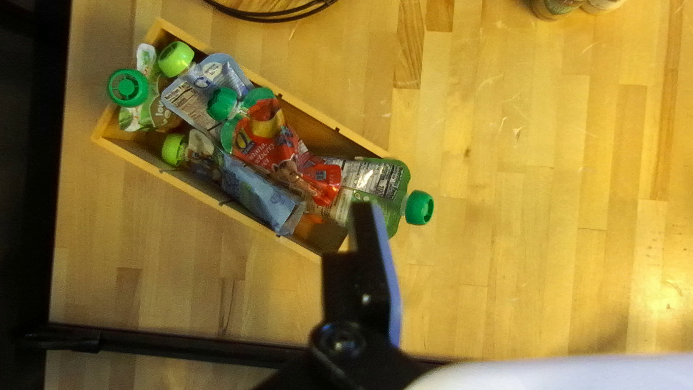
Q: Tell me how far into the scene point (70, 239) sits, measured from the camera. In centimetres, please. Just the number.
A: 66.0
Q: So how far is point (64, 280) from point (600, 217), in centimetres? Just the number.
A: 57.5
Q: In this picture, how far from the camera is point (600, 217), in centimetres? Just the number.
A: 64.4
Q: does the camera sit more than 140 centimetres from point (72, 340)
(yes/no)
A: no
